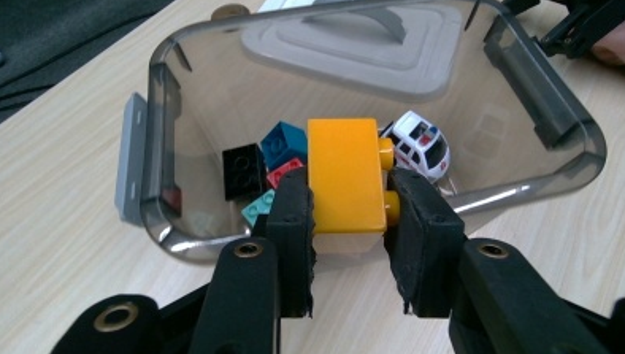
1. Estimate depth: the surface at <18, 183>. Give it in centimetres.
32.5
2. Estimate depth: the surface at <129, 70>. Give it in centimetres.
39.6
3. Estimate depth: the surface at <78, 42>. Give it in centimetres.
139.0
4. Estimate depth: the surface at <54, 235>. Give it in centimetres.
29.8
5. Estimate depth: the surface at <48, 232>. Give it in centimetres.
29.9
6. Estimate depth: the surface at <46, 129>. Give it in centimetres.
35.7
